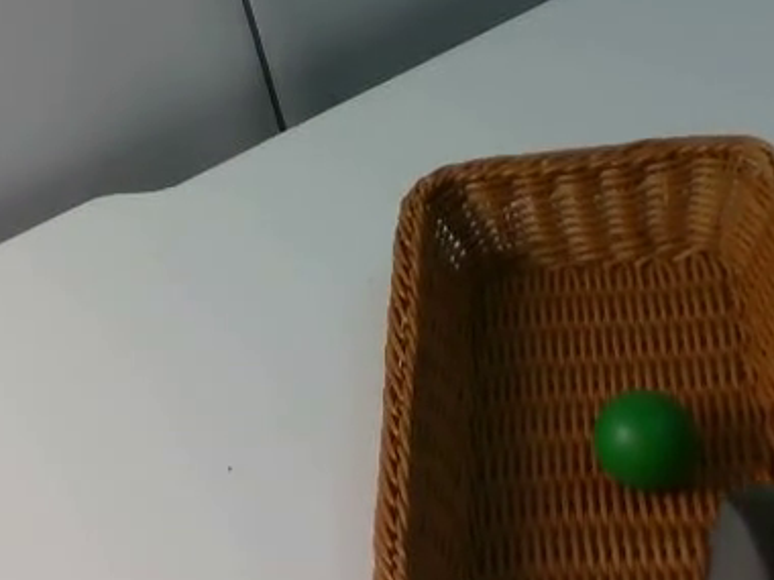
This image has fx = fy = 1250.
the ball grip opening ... 4.3 cm
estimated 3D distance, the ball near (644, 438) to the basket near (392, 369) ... 11.5 cm
